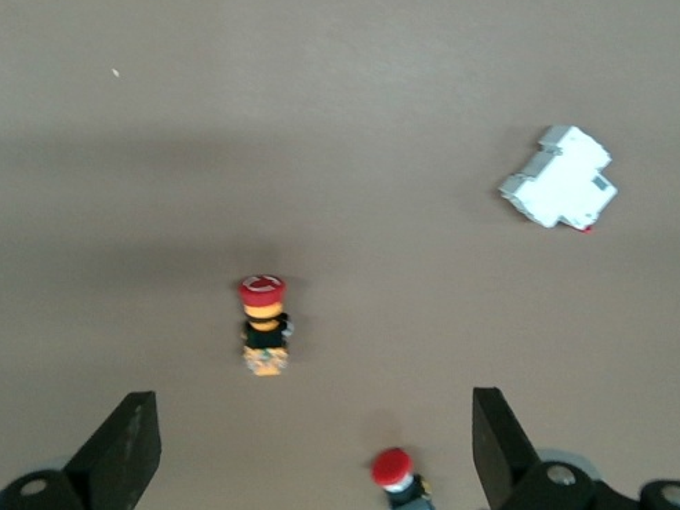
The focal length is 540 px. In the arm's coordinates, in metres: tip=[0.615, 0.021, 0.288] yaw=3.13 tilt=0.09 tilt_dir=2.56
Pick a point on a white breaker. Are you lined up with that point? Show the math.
White breaker: at (560, 178)
Spot straight below the gripper: (306, 218)
Error right in the picture ≈ 0.205 m
Error up in the picture ≈ 0.033 m
Picture right, in the arm's axes = (cos(yaw), sin(yaw)) = (cos(3.13), sin(3.13)) = (-1.000, 0.012)
Picture up, in the arm's axes = (-sin(yaw), cos(yaw)) = (-0.012, -1.000)
Move = error right * picture right + error up * picture up = 0.205 * (-1.000, 0.012) + 0.033 * (-0.012, -1.000) = (-0.205, -0.031) m
Goal = tip + move = (0.615, 0.021) + (-0.205, -0.031) = (0.410, -0.010) m
Length of the move = sqrt((-0.205)^2 + (-0.031)^2) = 0.207 m
Lined up (within 0.02 m)? 0.207 >= 0.02, so no
